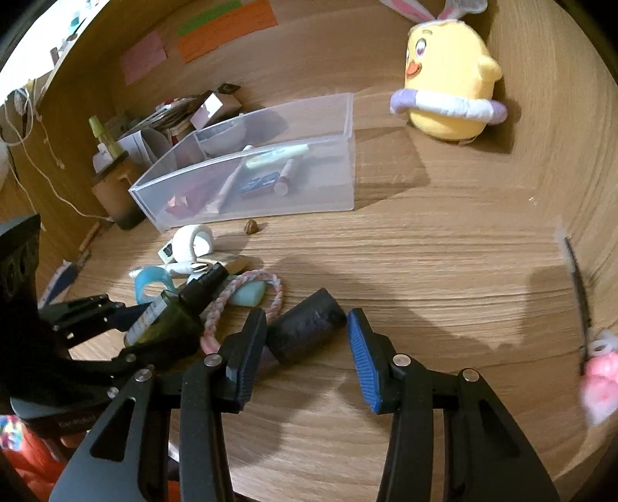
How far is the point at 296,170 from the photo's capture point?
186 mm

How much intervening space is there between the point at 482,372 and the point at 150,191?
33.8 centimetres

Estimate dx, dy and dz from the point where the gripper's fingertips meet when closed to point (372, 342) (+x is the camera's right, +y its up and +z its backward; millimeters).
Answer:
(26, 2, 40)

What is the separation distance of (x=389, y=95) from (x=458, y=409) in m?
0.441

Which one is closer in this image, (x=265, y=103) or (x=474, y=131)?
(x=474, y=131)

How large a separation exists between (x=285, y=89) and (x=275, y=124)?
0.129 meters

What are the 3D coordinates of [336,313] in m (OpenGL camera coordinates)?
(0.017, -0.030, -0.122)

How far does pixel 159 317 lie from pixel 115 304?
0.059 m

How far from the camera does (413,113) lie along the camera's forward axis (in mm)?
238

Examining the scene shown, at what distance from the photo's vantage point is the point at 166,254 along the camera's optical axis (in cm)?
21.8

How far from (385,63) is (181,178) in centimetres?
36.0

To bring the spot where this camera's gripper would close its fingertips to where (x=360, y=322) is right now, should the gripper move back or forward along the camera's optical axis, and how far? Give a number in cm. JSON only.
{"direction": "back", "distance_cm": 2.4}

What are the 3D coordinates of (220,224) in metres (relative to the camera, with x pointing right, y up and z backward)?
(-0.093, 0.035, -0.251)

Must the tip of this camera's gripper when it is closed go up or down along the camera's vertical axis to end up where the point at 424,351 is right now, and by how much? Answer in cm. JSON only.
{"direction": "down", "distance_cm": 1.8}

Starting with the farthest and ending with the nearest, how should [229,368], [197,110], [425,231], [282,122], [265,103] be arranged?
1. [265,103]
2. [197,110]
3. [282,122]
4. [425,231]
5. [229,368]

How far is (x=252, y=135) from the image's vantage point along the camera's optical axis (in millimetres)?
318

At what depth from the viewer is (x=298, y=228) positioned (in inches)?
8.42

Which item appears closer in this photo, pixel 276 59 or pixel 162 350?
pixel 162 350

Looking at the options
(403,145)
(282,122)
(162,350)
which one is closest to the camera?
(162,350)

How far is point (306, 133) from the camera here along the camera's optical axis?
0.998 ft

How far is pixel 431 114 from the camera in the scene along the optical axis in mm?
209

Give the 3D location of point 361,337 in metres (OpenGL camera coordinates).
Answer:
(0.024, -0.034, -0.094)

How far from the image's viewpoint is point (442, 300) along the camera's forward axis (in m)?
0.133

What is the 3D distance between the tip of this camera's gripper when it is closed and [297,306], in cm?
1.1

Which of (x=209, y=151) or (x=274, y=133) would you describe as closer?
(x=274, y=133)

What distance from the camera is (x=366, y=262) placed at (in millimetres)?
169

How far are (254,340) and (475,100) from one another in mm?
294
